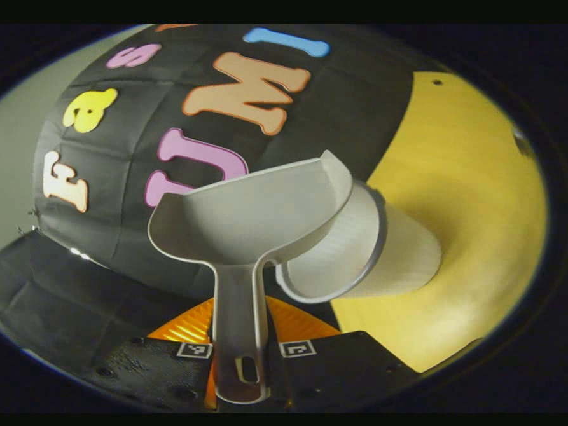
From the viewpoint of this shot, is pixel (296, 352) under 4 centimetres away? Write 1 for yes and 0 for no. 0
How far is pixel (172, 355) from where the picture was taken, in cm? The camera is 5.0 centimetres from pixel (172, 355).
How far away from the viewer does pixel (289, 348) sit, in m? Maybe 0.064 metres.
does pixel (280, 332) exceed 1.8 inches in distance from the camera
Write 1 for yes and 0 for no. 1
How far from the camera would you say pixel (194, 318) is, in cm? 8.8 centimetres from the camera.
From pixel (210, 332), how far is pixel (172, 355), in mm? It's about 31 millimetres.
